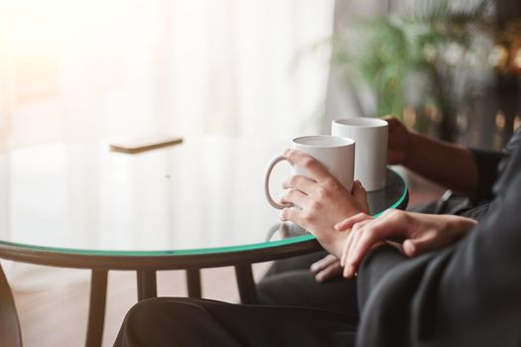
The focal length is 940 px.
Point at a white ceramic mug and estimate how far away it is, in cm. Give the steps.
Location: (325, 155)
Edges: (264, 179), (353, 149)
Apparent size = √((353 - 264)² + (179 - 149)²) = 94 px
Actual size ≈ 12.0 cm
Depth = focal length × actual size / apparent size = 940 × 12.0 / 94 = 120.0 cm
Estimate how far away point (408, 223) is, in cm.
108.5
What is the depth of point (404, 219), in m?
1.083
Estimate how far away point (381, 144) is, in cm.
133.4
